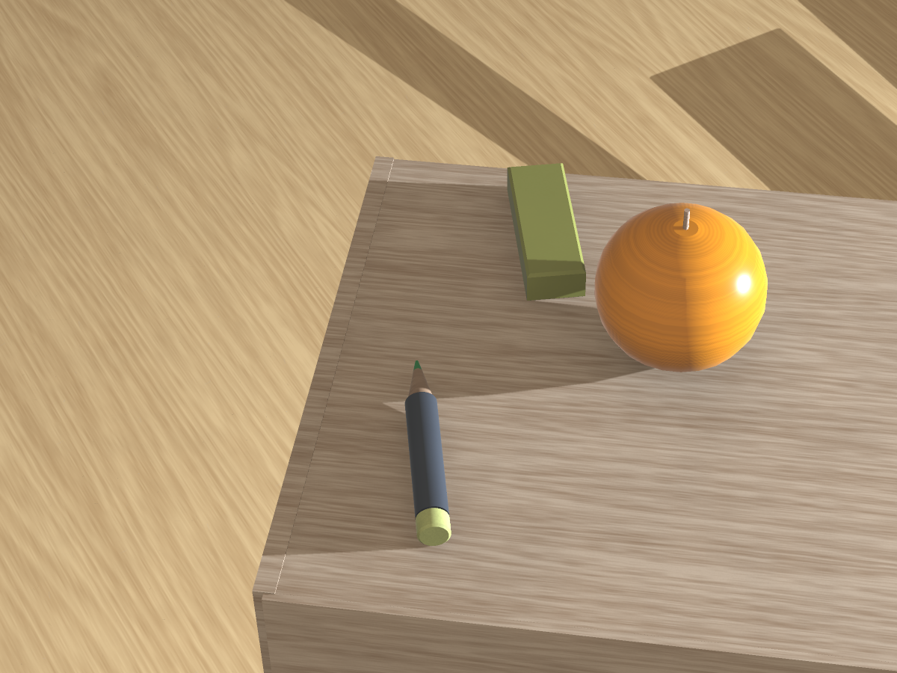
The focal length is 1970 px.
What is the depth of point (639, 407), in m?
0.88
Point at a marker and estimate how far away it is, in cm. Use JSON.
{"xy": [427, 463], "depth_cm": 84.0}
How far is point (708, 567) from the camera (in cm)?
81.5
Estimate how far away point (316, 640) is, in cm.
82.1
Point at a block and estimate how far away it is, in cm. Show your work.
Location: (546, 232)
Endpoints: (516, 237), (575, 226)
Size in pixels = sqrt((575 - 516)**2 + (237 - 226)**2) = 60 px
True size ~ 2.9 cm
Depth = focal length * true size / size in pixels = 1970 * 2.9 / 60 = 95.2 cm
